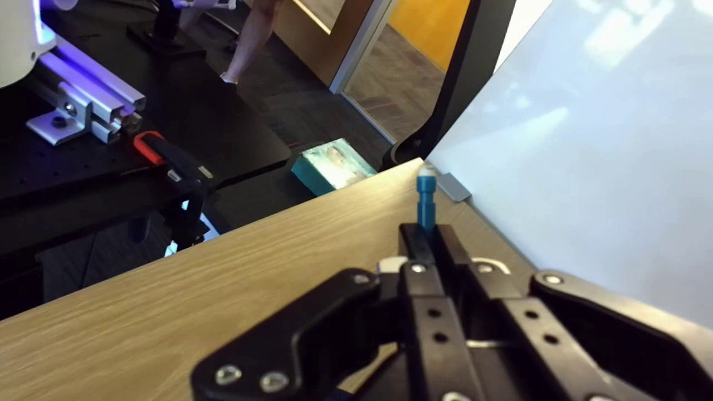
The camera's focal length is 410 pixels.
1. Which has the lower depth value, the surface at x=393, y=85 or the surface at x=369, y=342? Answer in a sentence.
Pretty sure it's the surface at x=369, y=342.
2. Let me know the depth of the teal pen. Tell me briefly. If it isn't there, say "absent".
Roughly 16.7 cm.
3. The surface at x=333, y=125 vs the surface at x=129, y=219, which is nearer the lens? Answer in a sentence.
The surface at x=129, y=219 is closest.
